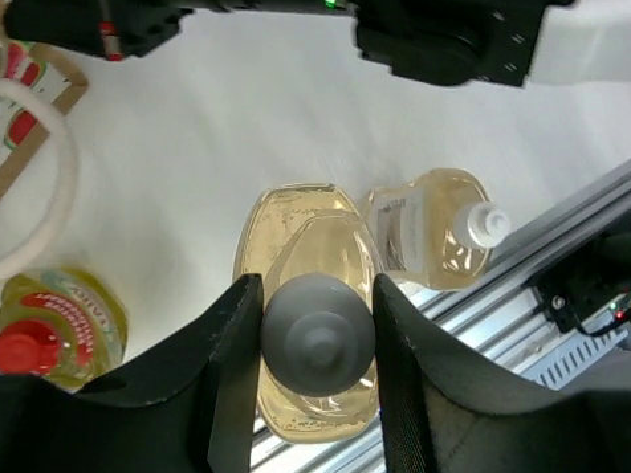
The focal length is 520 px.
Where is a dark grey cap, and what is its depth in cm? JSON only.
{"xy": [318, 331], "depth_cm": 12.0}
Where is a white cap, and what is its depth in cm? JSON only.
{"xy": [483, 225], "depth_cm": 32.5}
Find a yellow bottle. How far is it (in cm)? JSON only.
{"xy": [61, 326], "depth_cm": 26.7}
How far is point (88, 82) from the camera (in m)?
0.442
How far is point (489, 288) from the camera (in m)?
0.534
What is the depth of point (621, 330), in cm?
56.2
